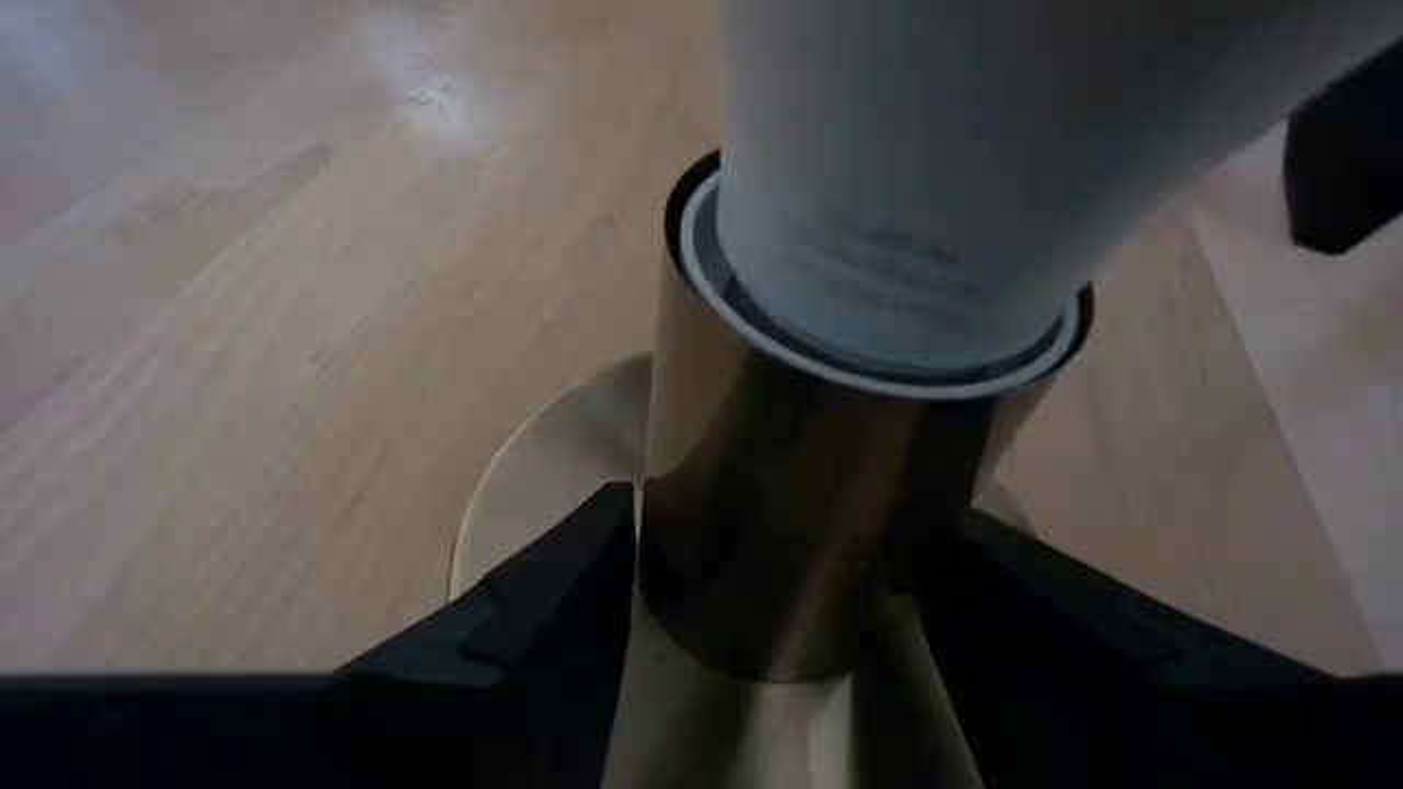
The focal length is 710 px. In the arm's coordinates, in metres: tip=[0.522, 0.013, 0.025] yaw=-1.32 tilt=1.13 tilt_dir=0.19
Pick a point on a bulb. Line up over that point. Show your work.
Bulb: pixel (921, 152)
Where the gripper would land: (741, 615)
Error right in the image ≈ -0.004 m
Error up in the image ≈ -0.015 m, ignoring height (the point only appears above the landing spot because of the viewpoint)
Image right, in the arm's axes = (cos(yaw), sin(yaw)) = (cos(-1.32), sin(-1.32)) = (0.248, -0.969)
Image up, in the arm's axes = (-sin(yaw), cos(yaw)) = (0.969, 0.248)
Move = error right × image right + error up × image up = -0.004 × (0.248, -0.969) + (-0.015) × (0.969, 0.248) = (-0.016, 0.000) m
New position = tip + move = (0.522, 0.013) + (-0.016, 0.000) = (0.506, 0.013) m
Distance to move = √((-0.016)² + 0.000²) = 0.016 m
Lined up to begin with (within 0.02 m)? 0.016 < 0.02, so yes
